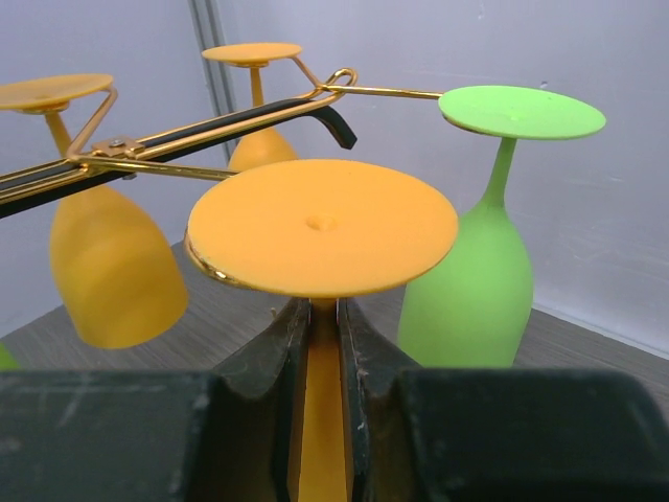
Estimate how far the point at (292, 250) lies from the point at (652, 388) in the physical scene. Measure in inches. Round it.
17 inches
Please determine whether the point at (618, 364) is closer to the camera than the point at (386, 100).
yes
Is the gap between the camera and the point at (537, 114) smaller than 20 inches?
yes
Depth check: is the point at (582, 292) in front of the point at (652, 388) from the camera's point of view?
no
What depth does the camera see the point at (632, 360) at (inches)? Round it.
16 inches
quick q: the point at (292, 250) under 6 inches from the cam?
yes
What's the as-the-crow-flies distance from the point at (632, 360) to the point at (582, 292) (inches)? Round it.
3 inches
